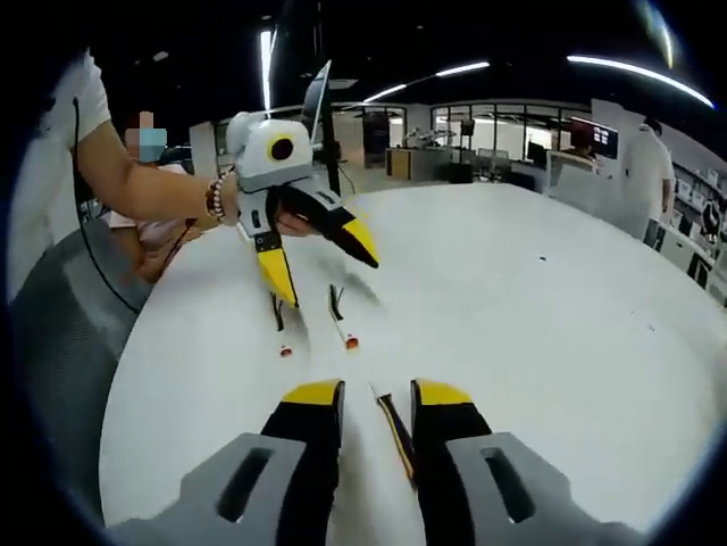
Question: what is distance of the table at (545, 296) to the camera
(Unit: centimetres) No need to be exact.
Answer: 22

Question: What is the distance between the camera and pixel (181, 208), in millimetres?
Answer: 225

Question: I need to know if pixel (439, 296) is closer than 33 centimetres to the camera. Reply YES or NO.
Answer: YES

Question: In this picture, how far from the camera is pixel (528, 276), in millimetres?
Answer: 258

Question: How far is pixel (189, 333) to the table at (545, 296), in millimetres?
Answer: 397

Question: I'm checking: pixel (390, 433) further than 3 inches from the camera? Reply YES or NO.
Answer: YES

